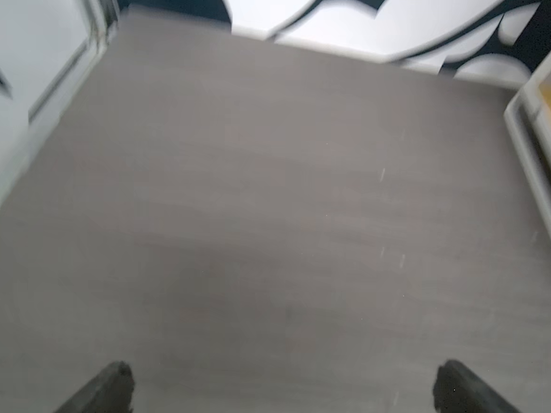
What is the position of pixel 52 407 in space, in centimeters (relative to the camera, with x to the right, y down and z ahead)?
(-11.3, 9.5, 16.6)

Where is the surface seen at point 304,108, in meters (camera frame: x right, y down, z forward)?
(0.028, -0.087, 0.298)

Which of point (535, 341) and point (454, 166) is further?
point (454, 166)

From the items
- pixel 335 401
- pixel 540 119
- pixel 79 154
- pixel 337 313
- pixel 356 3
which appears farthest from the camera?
pixel 356 3

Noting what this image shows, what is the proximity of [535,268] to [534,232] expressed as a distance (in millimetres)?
33

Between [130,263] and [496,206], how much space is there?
0.288m

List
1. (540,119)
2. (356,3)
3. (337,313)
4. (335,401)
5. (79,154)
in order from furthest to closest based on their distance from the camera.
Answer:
1. (356,3)
2. (540,119)
3. (79,154)
4. (337,313)
5. (335,401)

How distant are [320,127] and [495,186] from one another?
161mm

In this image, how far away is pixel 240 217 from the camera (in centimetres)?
23.3

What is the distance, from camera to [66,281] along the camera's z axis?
7.81 inches

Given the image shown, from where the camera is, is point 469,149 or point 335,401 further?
point 469,149

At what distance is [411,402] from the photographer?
7.23 inches

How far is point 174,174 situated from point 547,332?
28.5 centimetres

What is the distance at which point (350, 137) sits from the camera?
28.6 centimetres

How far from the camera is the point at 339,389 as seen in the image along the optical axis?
18.3cm

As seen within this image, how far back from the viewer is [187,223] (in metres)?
0.226

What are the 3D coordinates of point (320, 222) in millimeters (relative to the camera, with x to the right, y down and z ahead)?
(34, 11, 238)

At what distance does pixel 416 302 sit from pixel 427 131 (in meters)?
0.162

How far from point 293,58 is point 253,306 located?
0.247m

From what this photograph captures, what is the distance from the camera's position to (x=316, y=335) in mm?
197

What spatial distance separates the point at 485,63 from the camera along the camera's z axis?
379 mm

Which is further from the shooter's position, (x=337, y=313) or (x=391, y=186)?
(x=391, y=186)

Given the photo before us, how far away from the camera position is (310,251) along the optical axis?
225 millimetres
